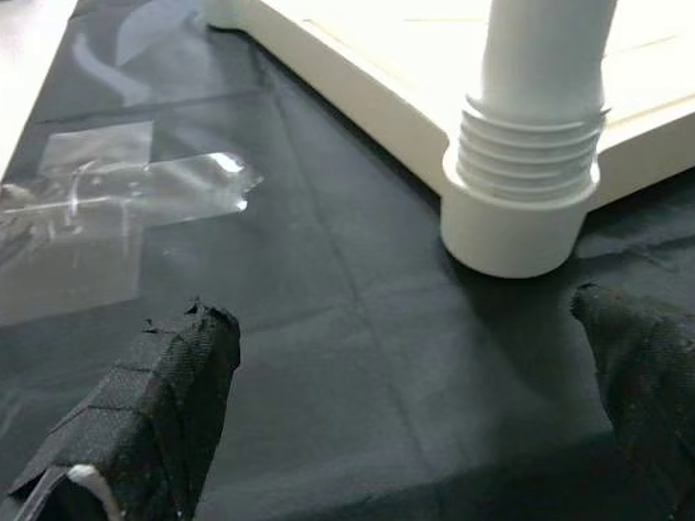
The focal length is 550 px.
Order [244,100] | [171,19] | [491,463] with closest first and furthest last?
[491,463]
[244,100]
[171,19]

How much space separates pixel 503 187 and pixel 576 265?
4.7cm

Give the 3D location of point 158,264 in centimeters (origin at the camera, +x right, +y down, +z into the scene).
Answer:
(-7.4, 0.2, 21.7)

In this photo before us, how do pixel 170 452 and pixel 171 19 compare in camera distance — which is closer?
pixel 170 452

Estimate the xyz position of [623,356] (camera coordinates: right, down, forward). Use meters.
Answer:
(0.044, 0.015, 0.085)

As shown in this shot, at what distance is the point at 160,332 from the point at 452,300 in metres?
0.125

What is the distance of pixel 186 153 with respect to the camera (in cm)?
28.0

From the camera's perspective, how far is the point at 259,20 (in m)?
0.374

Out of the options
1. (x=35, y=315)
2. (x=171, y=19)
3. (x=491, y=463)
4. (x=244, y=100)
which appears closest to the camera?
(x=491, y=463)

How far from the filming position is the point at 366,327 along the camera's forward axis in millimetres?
185

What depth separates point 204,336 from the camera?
8.7 cm

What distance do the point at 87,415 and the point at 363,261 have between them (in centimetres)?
14.8

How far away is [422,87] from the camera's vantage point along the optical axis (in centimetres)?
30.0

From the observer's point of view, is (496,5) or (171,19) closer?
(496,5)

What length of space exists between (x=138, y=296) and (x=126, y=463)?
14.9 centimetres

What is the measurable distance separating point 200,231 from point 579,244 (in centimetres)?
15.3

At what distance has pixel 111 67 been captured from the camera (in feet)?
1.229

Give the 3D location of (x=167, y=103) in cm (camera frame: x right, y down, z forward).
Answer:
(-10.6, -9.3, 32.6)

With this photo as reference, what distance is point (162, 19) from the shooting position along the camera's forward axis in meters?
0.442

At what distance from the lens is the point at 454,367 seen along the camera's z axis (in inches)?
6.68

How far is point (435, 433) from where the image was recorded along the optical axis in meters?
0.153

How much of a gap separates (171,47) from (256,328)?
0.285m

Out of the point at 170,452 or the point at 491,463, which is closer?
the point at 170,452
